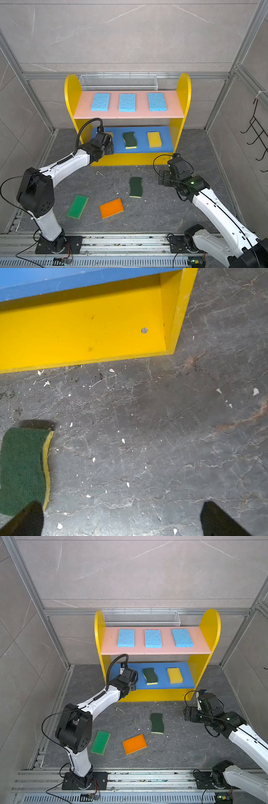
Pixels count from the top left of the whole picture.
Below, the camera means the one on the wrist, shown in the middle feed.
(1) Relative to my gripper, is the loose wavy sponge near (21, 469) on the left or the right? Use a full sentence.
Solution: The side of the gripper that the loose wavy sponge near (21, 469) is on is the left.
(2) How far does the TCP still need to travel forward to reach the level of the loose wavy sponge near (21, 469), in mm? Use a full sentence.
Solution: Ignoring sideways offset, the loose wavy sponge near (21, 469) is ahead of the fingertips along the approach axis by 121 millimeters.
